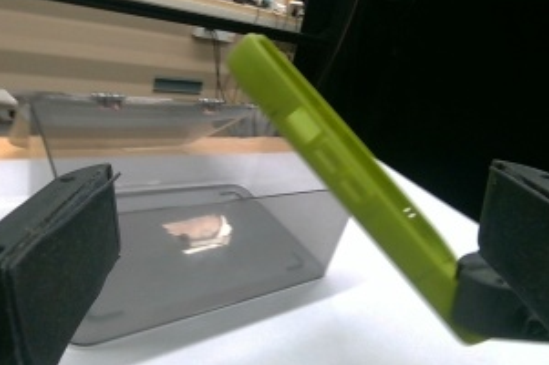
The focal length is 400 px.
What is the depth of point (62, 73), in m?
1.365
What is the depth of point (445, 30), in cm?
133.3
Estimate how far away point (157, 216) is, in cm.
21.7
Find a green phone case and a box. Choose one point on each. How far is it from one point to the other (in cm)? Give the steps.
Green phone case: pixel (325, 141), depth: about 13.4 cm
Box: pixel (234, 219), depth: about 25.1 cm
Gap across the image: about 5.9 cm
Depth gap = 25.1 - 13.4 = 11.7 cm
Distance = sqrt(gap across the image^2 + depth gap^2) = sqrt(5.9^2 + 11.7^2) = 13.1 cm
